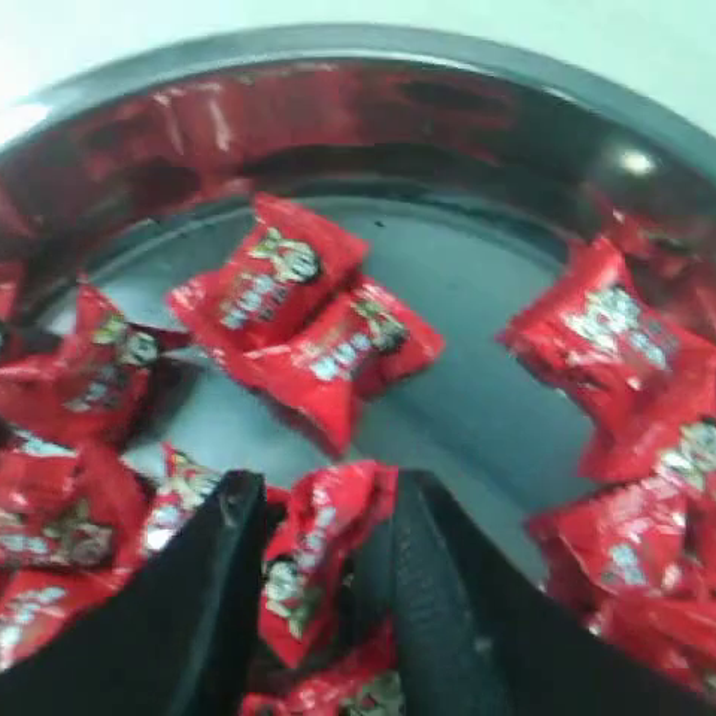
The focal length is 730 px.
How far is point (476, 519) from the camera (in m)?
0.165
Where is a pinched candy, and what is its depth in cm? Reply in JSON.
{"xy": [588, 336], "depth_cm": 16.3}
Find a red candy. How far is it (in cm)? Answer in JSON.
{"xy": [366, 342], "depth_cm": 15.6}
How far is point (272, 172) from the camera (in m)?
0.172
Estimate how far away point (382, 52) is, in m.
0.149
